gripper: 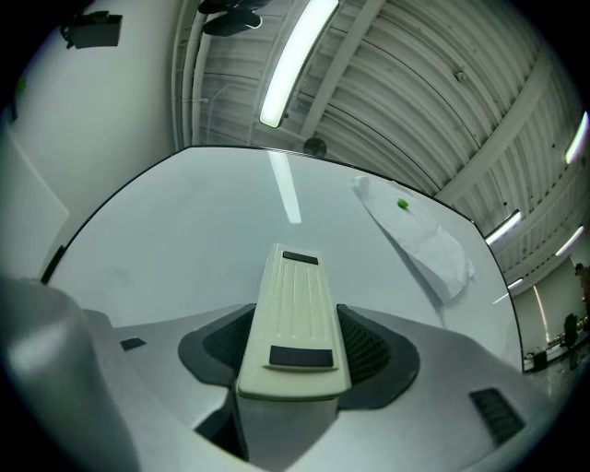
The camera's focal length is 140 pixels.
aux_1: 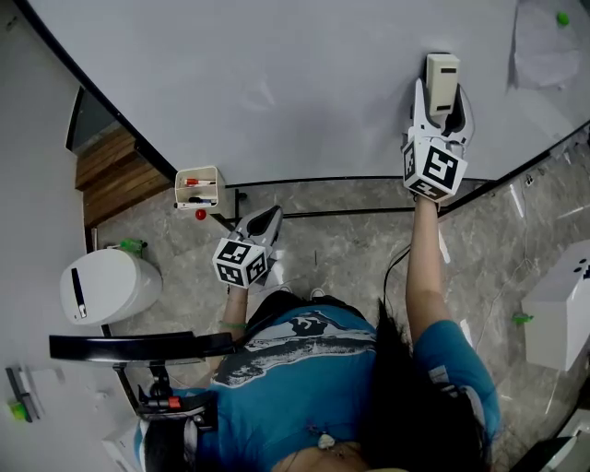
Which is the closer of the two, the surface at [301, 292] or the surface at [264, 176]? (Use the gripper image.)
The surface at [301, 292].
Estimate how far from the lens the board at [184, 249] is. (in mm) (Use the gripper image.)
~147 mm.
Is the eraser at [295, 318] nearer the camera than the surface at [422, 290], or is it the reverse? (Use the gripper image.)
The eraser at [295, 318].
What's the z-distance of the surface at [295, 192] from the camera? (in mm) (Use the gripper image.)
~249 mm.
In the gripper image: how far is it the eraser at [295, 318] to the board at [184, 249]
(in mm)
~161 mm.
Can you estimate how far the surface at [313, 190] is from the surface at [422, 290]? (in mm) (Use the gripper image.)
~242 mm.
